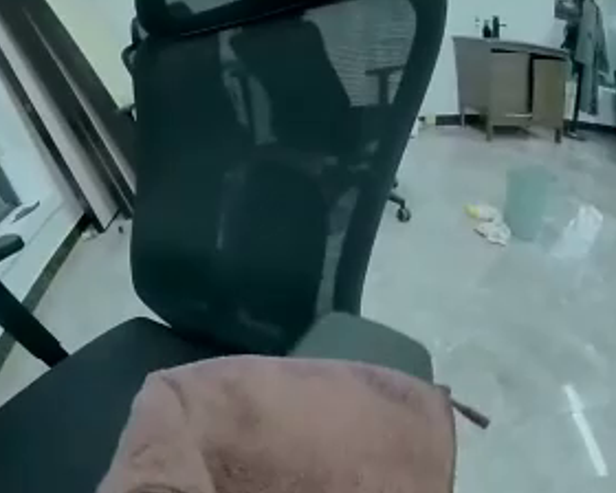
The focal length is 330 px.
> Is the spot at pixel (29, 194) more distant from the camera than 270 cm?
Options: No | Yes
No
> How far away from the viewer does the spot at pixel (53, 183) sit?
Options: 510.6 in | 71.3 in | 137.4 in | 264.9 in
71.3 in
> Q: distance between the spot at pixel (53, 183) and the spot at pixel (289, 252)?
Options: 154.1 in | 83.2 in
83.2 in
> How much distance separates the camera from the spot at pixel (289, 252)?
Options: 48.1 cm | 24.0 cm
48.1 cm
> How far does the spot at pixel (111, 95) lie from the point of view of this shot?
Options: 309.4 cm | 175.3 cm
175.3 cm
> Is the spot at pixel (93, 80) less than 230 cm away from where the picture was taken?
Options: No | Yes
Yes
